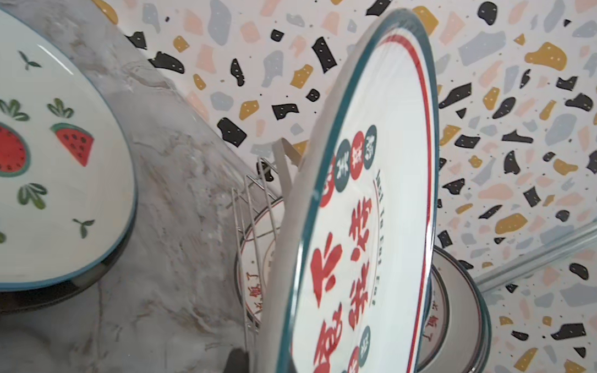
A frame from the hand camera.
In terms of distance from the camera, does the surface at (x=333, y=44) exceed the surface at (x=71, y=301)? Reply YES or NO.
YES

In terms of distance from the camera, does the surface at (x=288, y=304) exceed the surface at (x=511, y=64)? Reply YES or NO.
NO

In terms of distance from the camera, does the surface at (x=532, y=235) exceed the surface at (x=422, y=1)? Reply YES or NO.
YES

What's the range from the camera to the surface at (x=578, y=336)? No need to be exact.
836 mm

What is the distance between the surface at (x=71, y=301) and the surface at (x=578, y=336), measured point to point? No need to be exact.
951 mm

